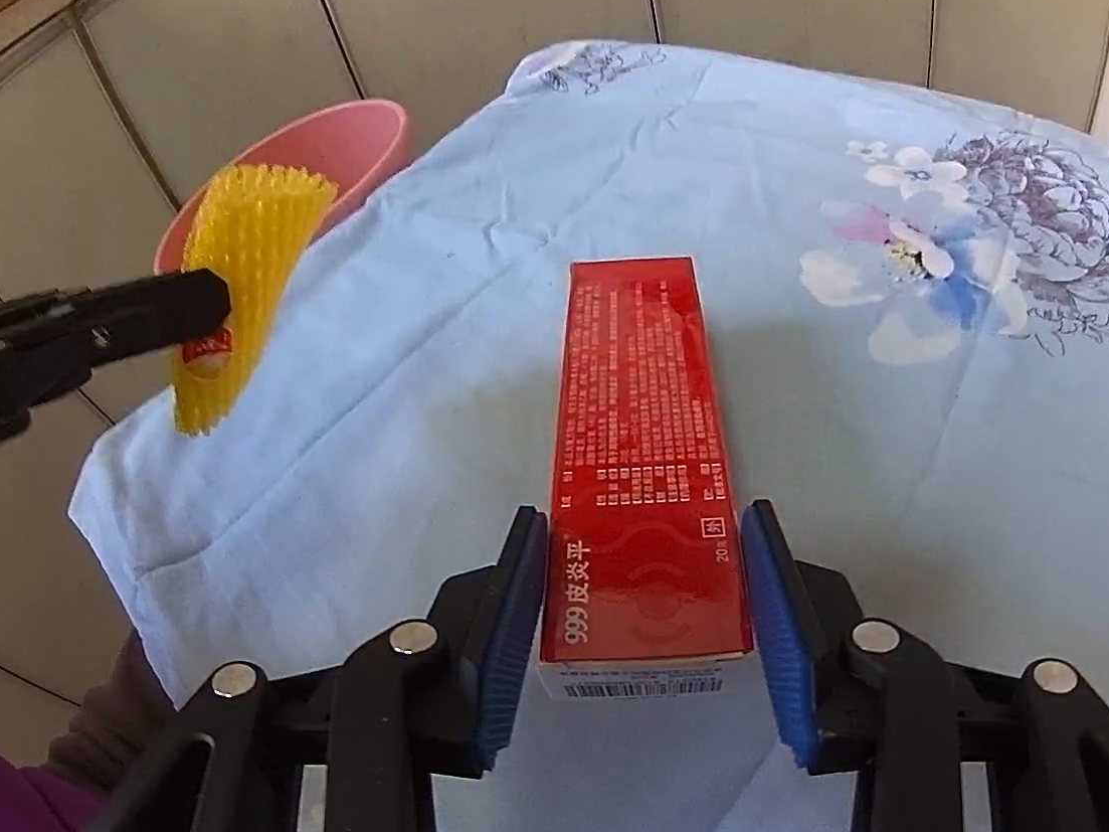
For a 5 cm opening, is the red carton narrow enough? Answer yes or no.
Yes.

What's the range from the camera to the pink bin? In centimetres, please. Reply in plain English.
46.0 cm.

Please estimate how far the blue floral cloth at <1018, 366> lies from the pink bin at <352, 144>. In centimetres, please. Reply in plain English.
My estimate is 49.9 cm.

